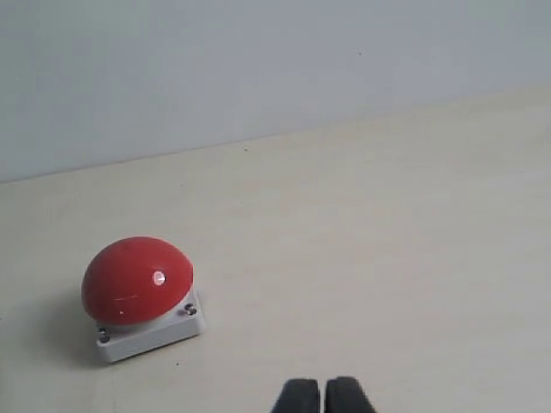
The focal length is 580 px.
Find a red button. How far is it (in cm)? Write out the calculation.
Position in the image: (138, 277)
Opposite edges: (82, 284), (192, 276)
Span in pixels = √((192 − 82)² + (284 − 276)²) = 110 px
Real span ≈ 8.4 cm
Distance = focal length × real span / span in pixels = 580 × 8.4 / 110 = 44.3 cm
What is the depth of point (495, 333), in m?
0.44
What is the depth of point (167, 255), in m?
0.47
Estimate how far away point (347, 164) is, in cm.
63.6
